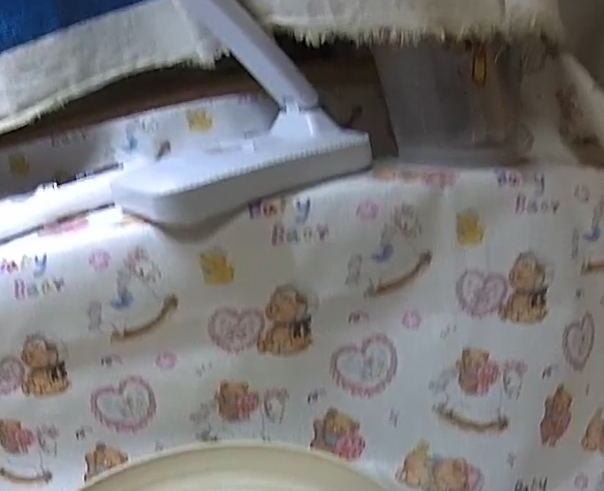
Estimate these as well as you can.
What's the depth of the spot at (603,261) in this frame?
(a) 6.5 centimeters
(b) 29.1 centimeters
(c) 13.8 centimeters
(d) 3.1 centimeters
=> b
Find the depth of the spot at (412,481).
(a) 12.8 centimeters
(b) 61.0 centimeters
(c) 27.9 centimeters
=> c
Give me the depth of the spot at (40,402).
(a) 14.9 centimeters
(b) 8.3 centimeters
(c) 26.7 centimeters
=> c
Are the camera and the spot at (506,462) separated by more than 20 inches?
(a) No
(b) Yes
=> a
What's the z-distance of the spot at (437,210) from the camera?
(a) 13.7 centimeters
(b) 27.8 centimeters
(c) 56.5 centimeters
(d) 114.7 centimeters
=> b
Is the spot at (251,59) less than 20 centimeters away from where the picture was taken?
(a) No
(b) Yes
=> a
